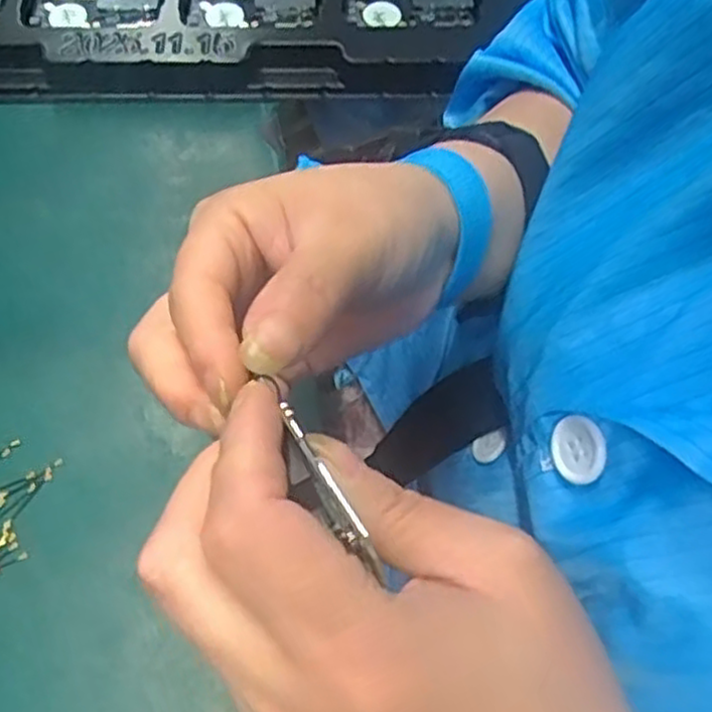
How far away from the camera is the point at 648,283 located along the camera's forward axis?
220 millimetres

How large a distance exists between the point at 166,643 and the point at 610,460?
0.547 ft

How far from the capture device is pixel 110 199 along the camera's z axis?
35.5cm

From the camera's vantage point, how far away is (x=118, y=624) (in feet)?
0.890

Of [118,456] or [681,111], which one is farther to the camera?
[118,456]

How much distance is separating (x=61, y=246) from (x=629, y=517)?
0.895ft

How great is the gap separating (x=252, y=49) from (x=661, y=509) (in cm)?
28.9

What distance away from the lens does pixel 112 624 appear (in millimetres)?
271

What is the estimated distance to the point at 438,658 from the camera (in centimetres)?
13.4

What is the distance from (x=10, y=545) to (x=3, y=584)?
0.014m

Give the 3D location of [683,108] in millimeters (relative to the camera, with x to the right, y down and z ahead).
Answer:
(91, -70, 217)

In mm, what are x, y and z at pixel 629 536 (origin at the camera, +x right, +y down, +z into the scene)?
(71, 47, 203)

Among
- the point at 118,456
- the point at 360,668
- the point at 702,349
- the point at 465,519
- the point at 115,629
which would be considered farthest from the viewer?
the point at 118,456

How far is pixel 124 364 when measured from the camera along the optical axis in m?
0.318

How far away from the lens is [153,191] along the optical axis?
35.4cm

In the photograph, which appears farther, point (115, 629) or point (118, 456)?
point (118, 456)

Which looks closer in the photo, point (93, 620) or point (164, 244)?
point (93, 620)

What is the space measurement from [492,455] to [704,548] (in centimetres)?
14.9

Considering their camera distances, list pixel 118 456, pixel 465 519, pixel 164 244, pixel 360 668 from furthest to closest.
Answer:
pixel 164 244
pixel 118 456
pixel 465 519
pixel 360 668

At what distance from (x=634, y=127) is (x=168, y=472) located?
0.208 m

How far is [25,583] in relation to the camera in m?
0.273

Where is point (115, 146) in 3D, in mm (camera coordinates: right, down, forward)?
(-122, -106, 367)

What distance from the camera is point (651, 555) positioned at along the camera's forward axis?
19.7cm
